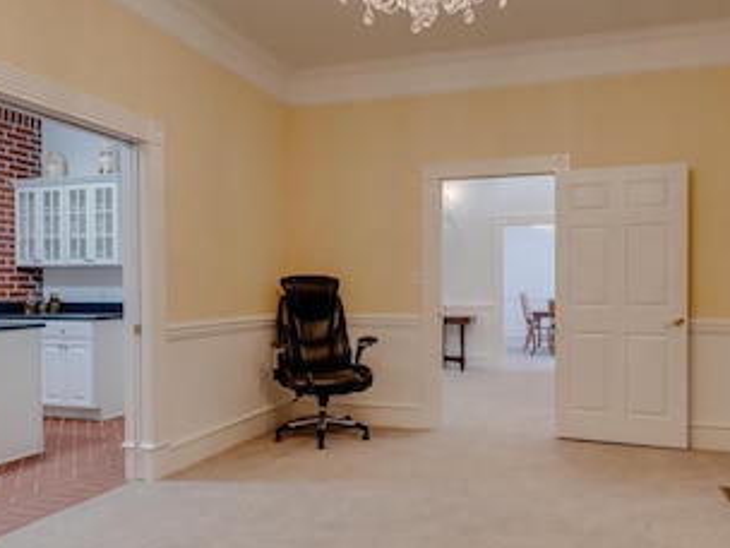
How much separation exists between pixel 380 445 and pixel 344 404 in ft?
2.67

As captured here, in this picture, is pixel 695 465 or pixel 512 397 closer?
pixel 695 465

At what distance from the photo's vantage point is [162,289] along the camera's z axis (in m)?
3.77

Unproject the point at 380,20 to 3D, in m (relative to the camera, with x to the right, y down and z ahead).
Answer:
(0.11, -1.65, 4.26)

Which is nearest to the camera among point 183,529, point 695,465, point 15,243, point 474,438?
point 183,529

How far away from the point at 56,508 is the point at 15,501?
0.29m

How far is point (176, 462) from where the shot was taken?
3864mm

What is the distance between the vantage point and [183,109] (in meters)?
4.04

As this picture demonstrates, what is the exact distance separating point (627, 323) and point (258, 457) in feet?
8.77

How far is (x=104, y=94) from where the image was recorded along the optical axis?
3.44m

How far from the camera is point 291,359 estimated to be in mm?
4595

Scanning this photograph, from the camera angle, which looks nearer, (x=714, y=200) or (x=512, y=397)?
(x=714, y=200)

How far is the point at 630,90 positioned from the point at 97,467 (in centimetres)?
435

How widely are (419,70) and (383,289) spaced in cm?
171

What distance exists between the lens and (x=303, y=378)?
4.48 metres

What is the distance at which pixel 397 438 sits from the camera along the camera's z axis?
4647 mm

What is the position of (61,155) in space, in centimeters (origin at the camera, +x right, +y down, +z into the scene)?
(-297, -115, 648)

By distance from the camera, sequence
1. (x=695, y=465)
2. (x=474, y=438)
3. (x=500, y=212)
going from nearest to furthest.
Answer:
(x=695, y=465) < (x=474, y=438) < (x=500, y=212)

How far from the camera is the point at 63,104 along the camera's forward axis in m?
3.16

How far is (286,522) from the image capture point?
3013 millimetres

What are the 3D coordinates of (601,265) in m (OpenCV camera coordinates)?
(1.67, -0.05, 4.43)

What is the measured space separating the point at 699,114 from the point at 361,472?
329 cm

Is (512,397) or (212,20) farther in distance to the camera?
(512,397)
